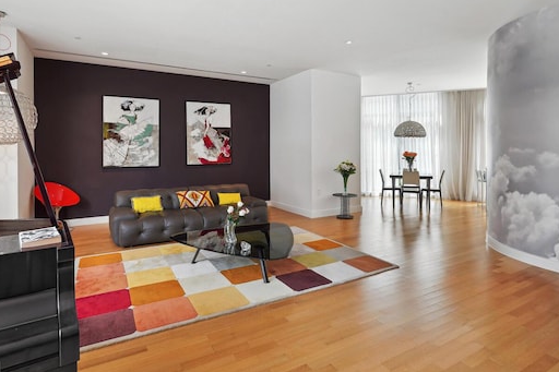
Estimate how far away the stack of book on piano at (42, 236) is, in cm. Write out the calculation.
Opposite edges: (18, 241), (60, 234)
Real span ~ 20.1 cm
Span in the image = sqrt((60 - 18)**2 + (241 - 234)**2) = 43 px
Focal length ~ 310 px
Distance from the camera = focal length * real span / span in the image = 310 * 20.1 / 43 = 144.9 cm
